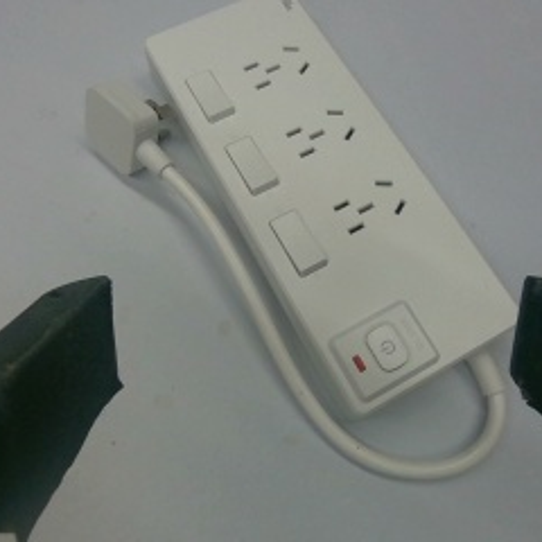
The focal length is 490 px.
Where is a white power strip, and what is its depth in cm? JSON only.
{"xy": [396, 301], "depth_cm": 20.9}
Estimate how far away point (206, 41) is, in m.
0.253
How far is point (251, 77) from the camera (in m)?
0.246
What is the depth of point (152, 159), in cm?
23.1
